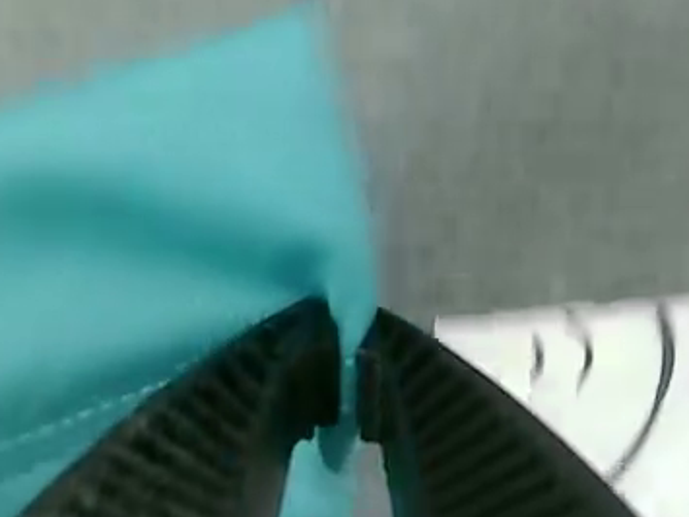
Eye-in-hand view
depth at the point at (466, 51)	29 cm
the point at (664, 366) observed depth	27 cm
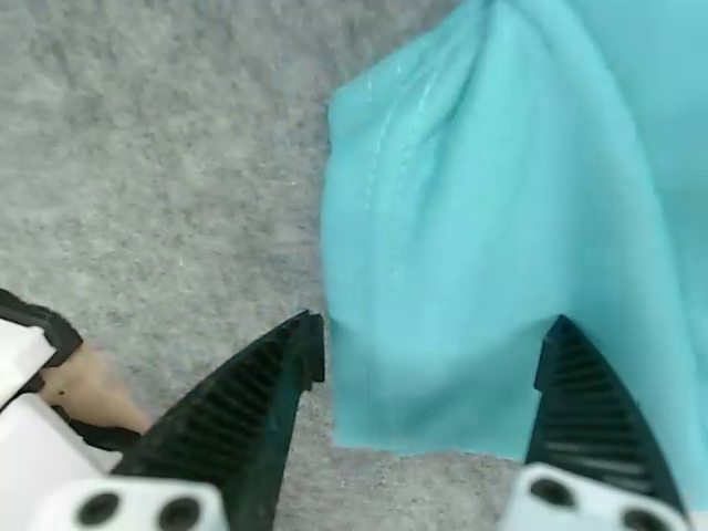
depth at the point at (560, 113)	10 cm
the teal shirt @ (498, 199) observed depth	11 cm
